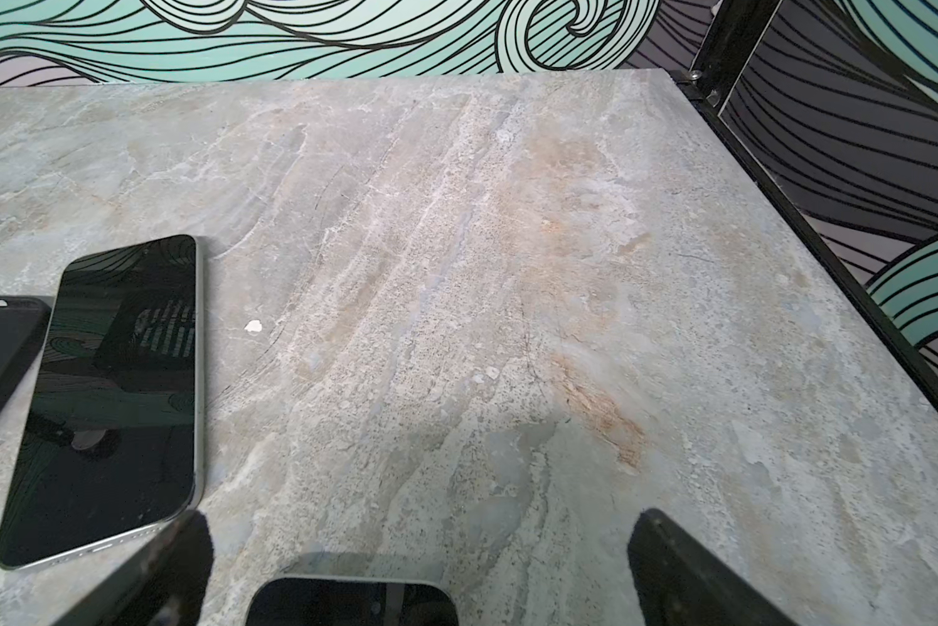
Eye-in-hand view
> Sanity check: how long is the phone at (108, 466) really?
146 mm or so.
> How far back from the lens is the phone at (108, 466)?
171 mm.
